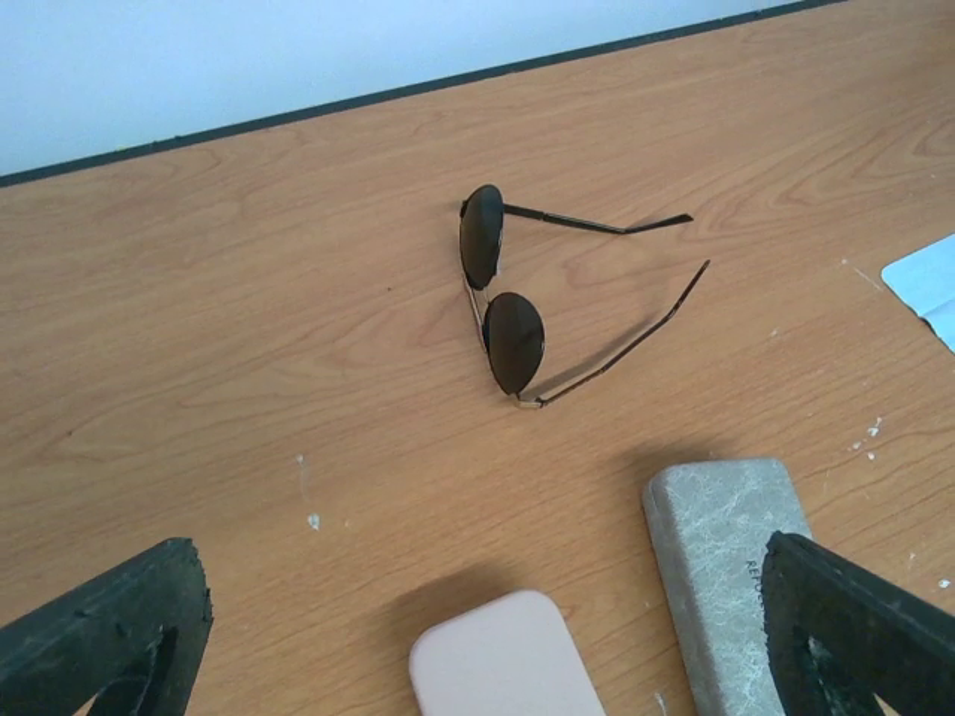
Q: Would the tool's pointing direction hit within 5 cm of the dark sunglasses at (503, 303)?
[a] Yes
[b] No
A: a
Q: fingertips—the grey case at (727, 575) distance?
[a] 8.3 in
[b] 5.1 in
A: a
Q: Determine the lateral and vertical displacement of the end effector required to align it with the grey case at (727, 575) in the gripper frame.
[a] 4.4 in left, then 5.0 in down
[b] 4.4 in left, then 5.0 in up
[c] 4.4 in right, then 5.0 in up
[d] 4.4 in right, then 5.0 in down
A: d
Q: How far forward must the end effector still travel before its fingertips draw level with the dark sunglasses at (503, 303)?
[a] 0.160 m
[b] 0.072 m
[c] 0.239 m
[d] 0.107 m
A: c
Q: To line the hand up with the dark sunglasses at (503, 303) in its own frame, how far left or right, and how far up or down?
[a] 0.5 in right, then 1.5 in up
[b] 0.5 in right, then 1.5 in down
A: b
